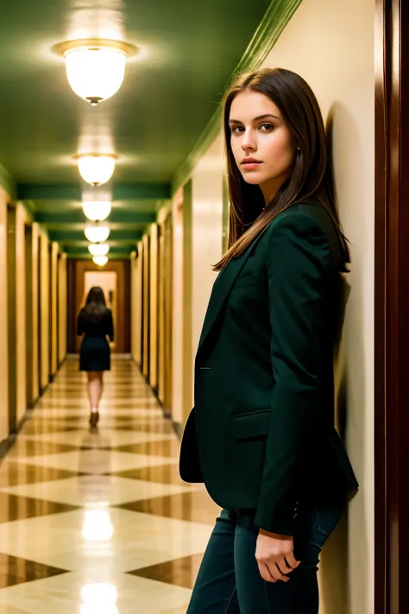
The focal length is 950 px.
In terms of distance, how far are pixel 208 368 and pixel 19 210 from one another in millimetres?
9018

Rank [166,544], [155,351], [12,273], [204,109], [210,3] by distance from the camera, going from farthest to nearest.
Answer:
[155,351], [12,273], [204,109], [166,544], [210,3]

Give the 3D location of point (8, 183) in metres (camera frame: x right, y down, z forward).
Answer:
(-2.01, -1.27, 9.74)

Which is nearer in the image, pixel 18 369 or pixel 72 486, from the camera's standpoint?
pixel 72 486

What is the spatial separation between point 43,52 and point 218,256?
2094mm

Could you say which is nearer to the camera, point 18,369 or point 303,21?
point 303,21

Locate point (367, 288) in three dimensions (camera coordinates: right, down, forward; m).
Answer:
(0.42, -0.05, 2.46)

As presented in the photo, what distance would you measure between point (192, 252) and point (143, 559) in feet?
13.1

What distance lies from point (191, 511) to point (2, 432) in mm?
3130

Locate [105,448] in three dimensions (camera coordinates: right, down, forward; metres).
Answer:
(-0.94, 1.34, 8.98)

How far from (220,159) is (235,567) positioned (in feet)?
14.5

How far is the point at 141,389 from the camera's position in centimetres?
1558

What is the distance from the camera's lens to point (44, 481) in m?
7.30

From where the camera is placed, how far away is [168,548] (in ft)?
17.3

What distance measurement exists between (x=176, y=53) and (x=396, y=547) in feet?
11.4

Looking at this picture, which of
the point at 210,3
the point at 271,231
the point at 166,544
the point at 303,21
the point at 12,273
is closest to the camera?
the point at 271,231

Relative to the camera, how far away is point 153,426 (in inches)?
419

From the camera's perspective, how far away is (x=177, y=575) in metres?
4.73

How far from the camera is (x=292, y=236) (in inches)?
86.7

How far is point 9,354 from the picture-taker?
9523mm

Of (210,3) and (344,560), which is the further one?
(210,3)

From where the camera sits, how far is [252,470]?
222cm

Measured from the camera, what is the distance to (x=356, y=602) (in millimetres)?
2572
